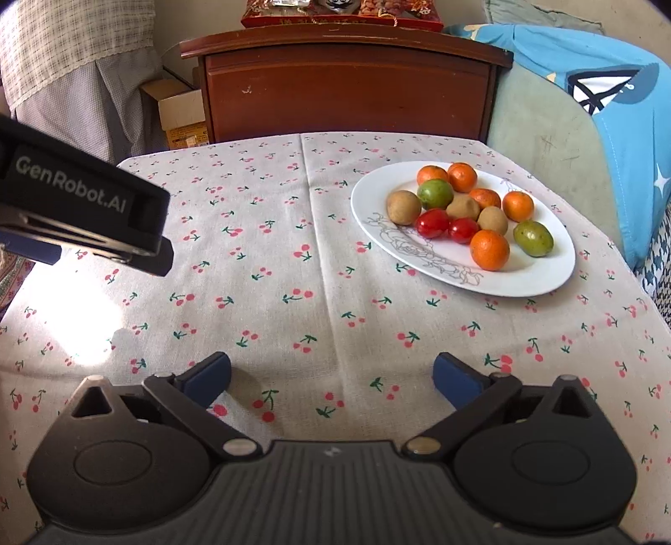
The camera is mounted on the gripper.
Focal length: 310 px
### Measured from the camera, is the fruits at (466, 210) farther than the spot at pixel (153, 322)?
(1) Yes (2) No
(1)

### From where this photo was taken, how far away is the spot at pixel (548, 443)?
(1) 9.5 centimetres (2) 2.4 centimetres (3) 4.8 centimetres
(3)

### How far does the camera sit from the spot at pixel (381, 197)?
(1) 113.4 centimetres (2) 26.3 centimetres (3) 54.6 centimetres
(2)

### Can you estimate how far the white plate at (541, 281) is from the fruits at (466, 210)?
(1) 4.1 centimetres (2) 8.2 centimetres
(2)

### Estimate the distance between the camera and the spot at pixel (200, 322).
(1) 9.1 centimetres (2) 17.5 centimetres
(2)

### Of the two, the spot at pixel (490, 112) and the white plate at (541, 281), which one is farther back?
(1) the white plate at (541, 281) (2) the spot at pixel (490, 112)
(2)

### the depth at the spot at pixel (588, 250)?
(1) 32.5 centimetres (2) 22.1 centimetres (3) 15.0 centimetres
(2)

